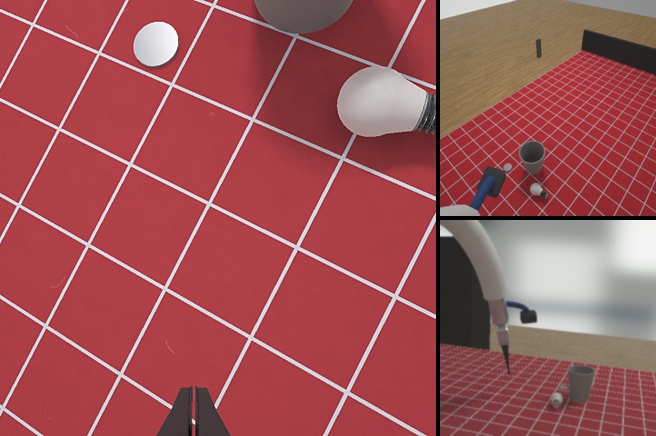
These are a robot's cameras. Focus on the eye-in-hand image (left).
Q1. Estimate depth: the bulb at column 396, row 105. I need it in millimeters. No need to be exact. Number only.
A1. 176

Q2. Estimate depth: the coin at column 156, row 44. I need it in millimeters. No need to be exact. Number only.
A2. 224

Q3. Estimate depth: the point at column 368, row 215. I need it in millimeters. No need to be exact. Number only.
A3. 198

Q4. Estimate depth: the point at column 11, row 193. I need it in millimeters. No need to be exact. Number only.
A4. 229

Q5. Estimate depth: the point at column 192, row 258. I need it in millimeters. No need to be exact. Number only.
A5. 209

